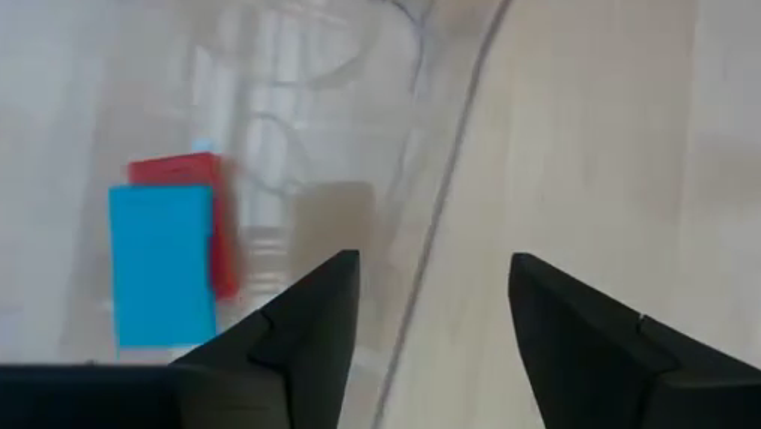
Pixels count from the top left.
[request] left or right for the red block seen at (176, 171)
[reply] left
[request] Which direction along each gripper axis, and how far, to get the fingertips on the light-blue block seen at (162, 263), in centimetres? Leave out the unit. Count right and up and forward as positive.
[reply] (-9.4, -3.2, 6.2)
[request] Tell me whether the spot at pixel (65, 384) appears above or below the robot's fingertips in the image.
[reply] below
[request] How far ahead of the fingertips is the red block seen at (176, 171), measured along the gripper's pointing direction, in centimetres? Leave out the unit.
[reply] 9.8
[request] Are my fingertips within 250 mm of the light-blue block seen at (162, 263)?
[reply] yes
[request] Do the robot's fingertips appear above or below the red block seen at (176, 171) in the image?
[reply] below
